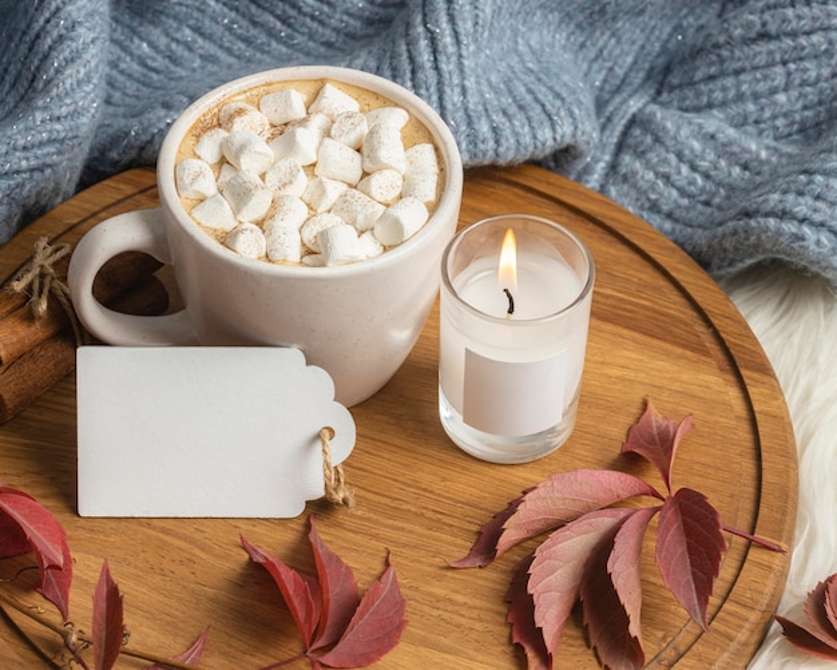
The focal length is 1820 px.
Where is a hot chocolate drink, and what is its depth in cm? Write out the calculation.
Location: (309, 173)
Opposite edges: (175, 170), (443, 178)
Span in the image = √((443 - 175)² + (178 - 170)²) = 268 px
Actual span ≈ 8.6 cm
Distance = focal length × actual span / span in the image = 1820 × 8.6 / 268 = 58.4 cm
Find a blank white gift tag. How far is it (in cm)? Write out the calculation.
Location: (202, 432)
Opposite edges: (79, 432), (352, 429)
Span in the image = √((352 - 79)² + (432 - 429)²) = 273 px
Actual span ≈ 8.8 cm
Distance = focal length × actual span / span in the image = 1820 × 8.8 / 273 = 58.7 cm
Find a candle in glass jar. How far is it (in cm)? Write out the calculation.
Location: (512, 336)
Opposite edges: (502, 462), (523, 218)
Span in the image = √((523 - 502)² + (462 - 218)²) = 245 px
Actual span ≈ 7.9 cm
Distance = focal length × actual span / span in the image = 1820 × 7.9 / 245 = 58.7 cm
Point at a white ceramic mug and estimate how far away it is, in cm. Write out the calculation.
Location: (274, 293)
Opposite edges: (68, 277), (437, 264)
Span in the image = √((437 - 68)² + (277 - 264)²) = 369 px
Actual span ≈ 11.7 cm
Distance = focal length × actual span / span in the image = 1820 × 11.7 / 369 = 57.7 cm
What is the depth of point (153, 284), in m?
0.641
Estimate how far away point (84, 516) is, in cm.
58.6
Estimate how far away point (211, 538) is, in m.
0.582
